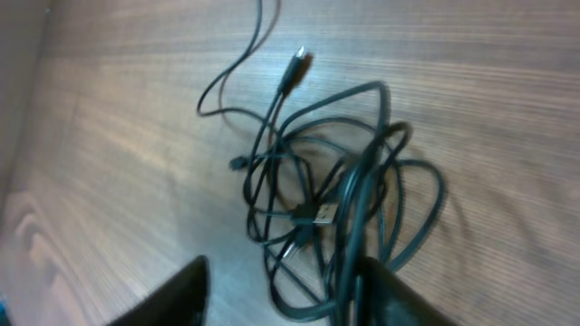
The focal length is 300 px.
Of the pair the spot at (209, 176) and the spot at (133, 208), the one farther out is the spot at (133, 208).
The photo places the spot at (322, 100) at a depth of twenty-three centimetres.
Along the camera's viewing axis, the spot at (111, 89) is forty-three centimetres out.
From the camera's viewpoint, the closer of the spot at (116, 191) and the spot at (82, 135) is the spot at (116, 191).
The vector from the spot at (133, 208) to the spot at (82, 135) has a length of twenty centimetres.
